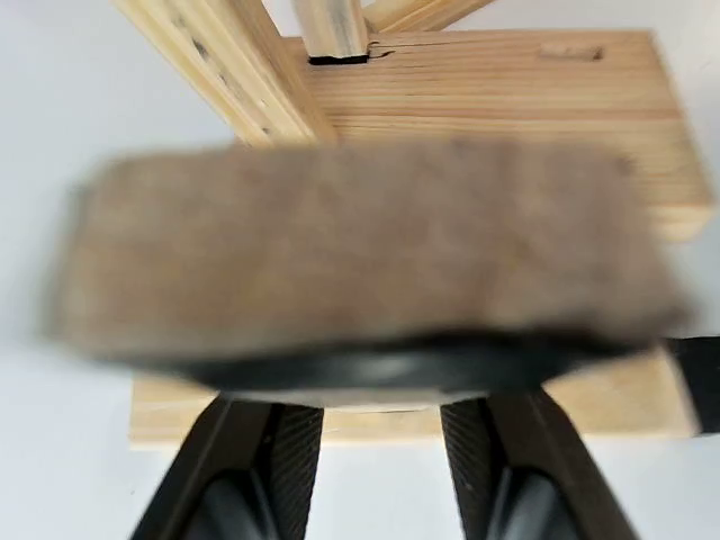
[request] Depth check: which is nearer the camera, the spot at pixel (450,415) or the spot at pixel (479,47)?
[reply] The spot at pixel (450,415)
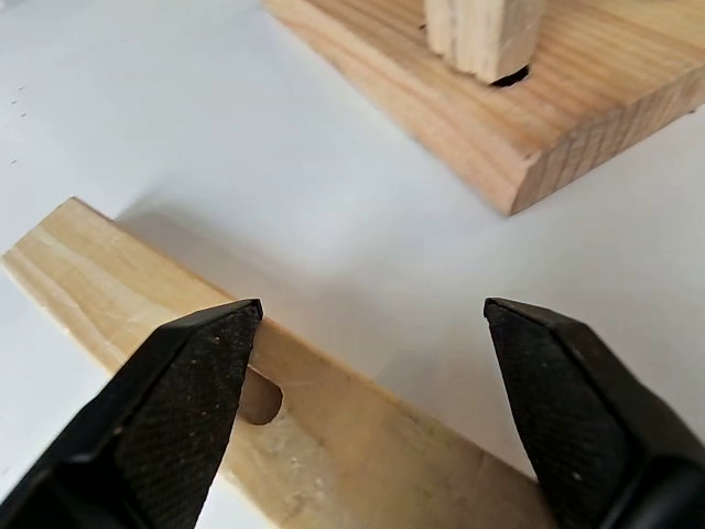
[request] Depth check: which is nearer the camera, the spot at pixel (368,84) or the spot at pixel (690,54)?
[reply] The spot at pixel (690,54)
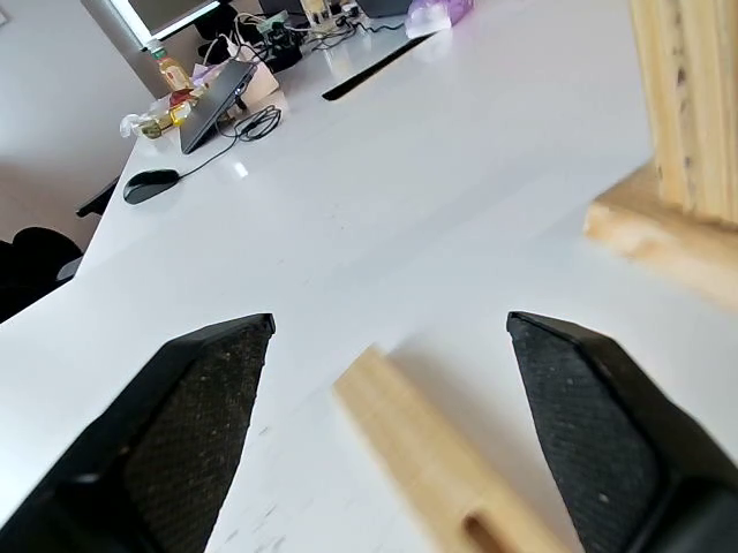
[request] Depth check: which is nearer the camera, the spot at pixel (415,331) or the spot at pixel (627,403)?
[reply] The spot at pixel (627,403)
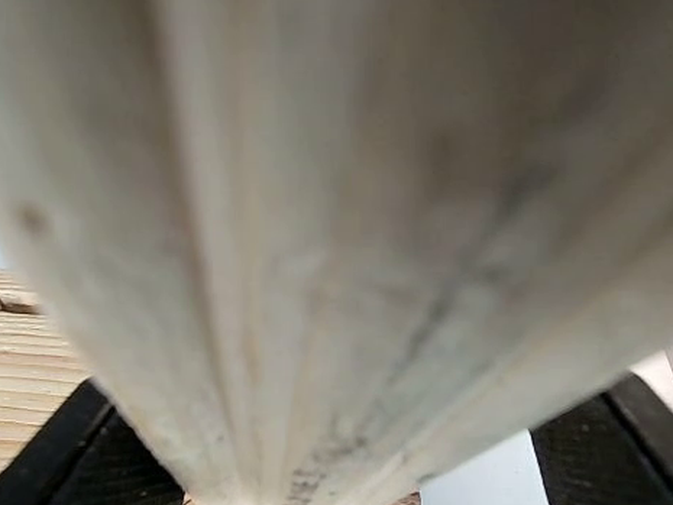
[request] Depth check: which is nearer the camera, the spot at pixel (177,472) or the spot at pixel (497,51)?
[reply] The spot at pixel (497,51)
